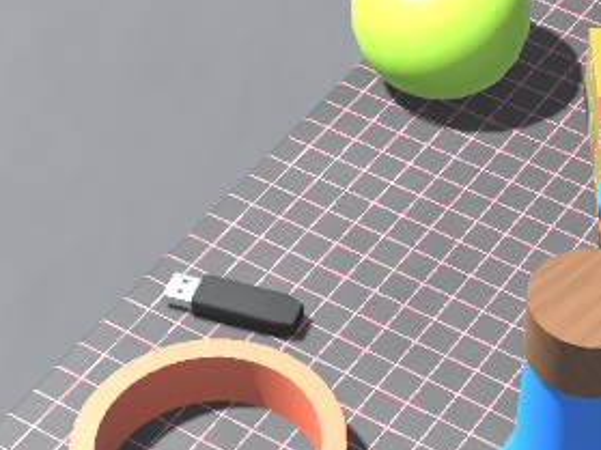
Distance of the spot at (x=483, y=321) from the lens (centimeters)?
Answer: 74.3cm
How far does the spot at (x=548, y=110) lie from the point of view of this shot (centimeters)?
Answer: 82.3cm
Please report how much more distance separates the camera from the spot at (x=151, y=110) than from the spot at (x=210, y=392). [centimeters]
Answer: 46.9cm
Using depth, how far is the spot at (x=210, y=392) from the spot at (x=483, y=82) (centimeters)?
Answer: 18.0cm
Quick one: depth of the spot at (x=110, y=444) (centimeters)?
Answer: 70.1cm
